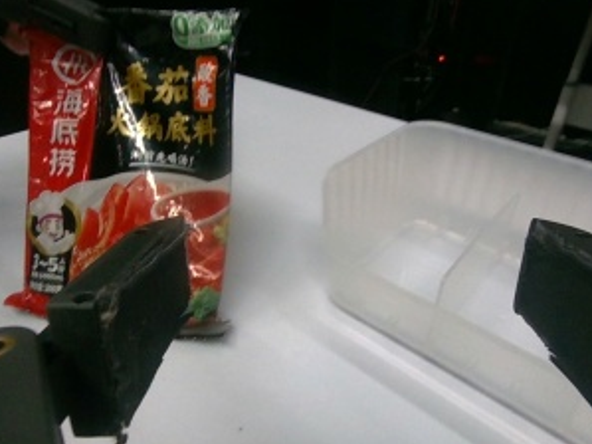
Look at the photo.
Q1. Give the 3D distance separating the surface at 282,111 and the surface at 404,111. Give it in cm. Round it.
A1. About 142 cm.

Q2. Distance of the surface at 131,48 from camera < 50 cm? Answer yes or no.
A2. Yes.

Q3. Need depth of the surface at 404,111 from the camera. Give it in cm. Round it.
A3. About 189 cm.

Q4. Work out how far the surface at 585,177 is from the camera's viewpoint. Give it in cm. Round it.
A4. About 28 cm.

Q5. In three-dimensional space, how far apart are the surface at 373,304 and the surface at 585,177 (cm)? Round it.
A5. About 17 cm.

Q6. Camera distance of the surface at 135,74 (cm)? Round it.
A6. About 27 cm.

Q7. How far is the surface at 107,157 to the surface at 135,74 (cm)? Round it.
A7. About 5 cm.

